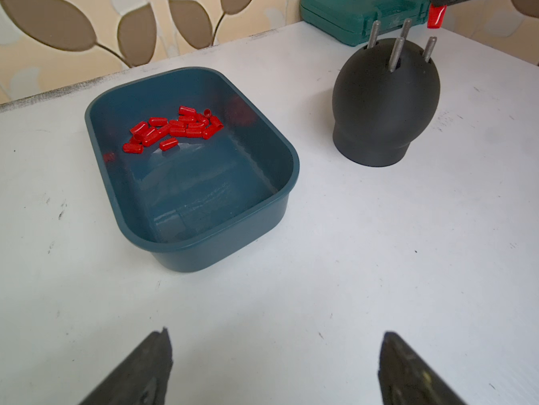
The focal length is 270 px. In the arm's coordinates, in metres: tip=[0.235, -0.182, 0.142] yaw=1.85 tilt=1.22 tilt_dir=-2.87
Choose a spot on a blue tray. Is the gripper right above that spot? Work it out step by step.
Blue tray: pixel (196, 198)
Spot straight below the gripper: (270, 403)
Error right in the image ≈ -0.086 m
Error up in the image ≈ 0.175 m
Image right, in the arm's axes = (cos(yaw), sin(yaw)) = (cos(1.85), sin(1.85)) = (-0.276, 0.961)
Image up, in the arm's axes = (-sin(yaw), cos(yaw)) = (-0.961, -0.276)
Move = error right · image right + error up · image up = -0.086 · (-0.276, 0.961) + 0.175 · (-0.961, -0.276) = (-0.144, -0.131) m
Goal = tip + move = (0.235, -0.182) + (-0.144, -0.131) = (0.091, -0.313) m
Distance to move = √((-0.144)² + (-0.131)²) = 0.195 m
Lined up (within 0.02 m)? 0.195 ≥ 0.02, so no
